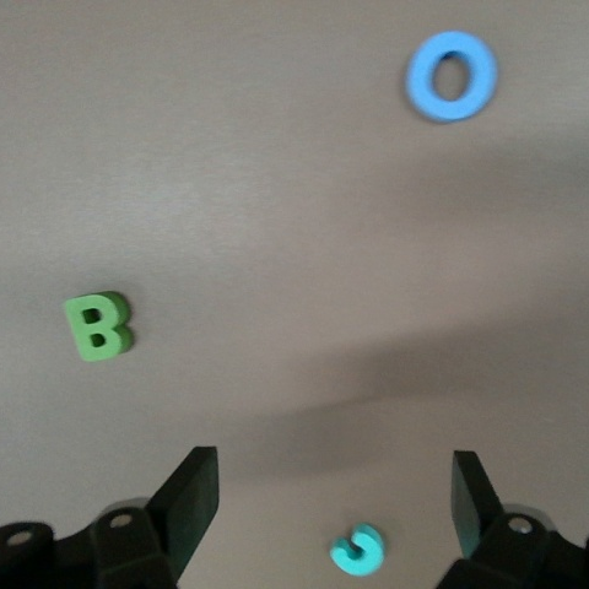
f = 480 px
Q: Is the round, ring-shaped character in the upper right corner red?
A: No, the ring-shaped character in the upper right is blue.
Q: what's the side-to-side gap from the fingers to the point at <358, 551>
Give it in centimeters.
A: right 0.7
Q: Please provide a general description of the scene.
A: Several colourful, character-shaped pieces lie spread out on a plain greyish-beige surface. Two dark gripper jaws extend into view from the bottom corners, and soft shadows fall across the surface.
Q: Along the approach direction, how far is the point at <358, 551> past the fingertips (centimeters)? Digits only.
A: 7.7
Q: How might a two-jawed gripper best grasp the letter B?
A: Close the jaws gently on its opposite outer sides.
